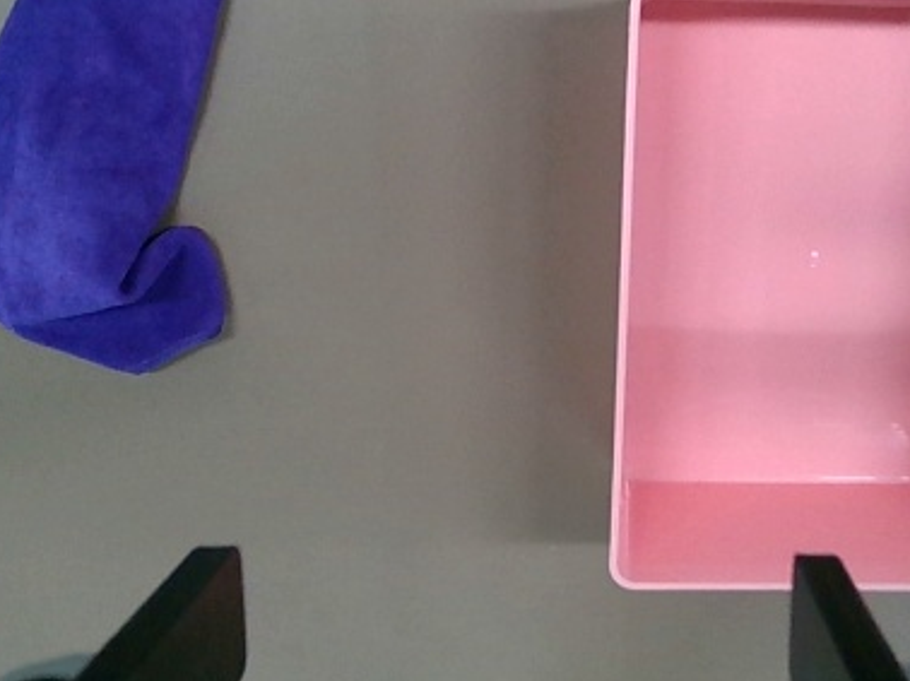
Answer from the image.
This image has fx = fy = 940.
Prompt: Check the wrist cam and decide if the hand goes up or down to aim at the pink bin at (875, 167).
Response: Up

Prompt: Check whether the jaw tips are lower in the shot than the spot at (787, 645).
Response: No

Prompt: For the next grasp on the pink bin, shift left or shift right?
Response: Right

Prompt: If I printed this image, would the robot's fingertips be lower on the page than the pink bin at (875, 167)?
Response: Yes

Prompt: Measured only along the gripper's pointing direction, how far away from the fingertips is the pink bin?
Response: ~389 mm

